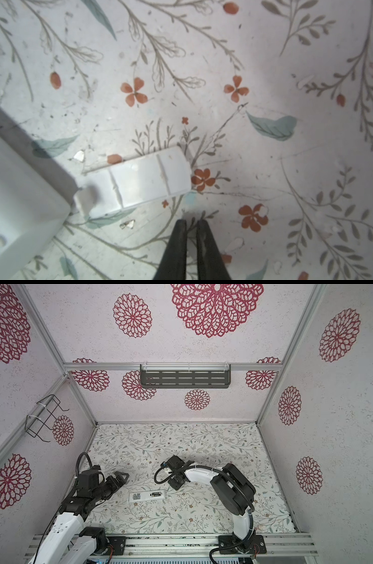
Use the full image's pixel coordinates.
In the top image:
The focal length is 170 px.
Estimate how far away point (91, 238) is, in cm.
9.7
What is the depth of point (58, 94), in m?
0.09
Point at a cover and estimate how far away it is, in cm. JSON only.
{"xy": [142, 180], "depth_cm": 9.5}
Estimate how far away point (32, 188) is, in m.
0.09
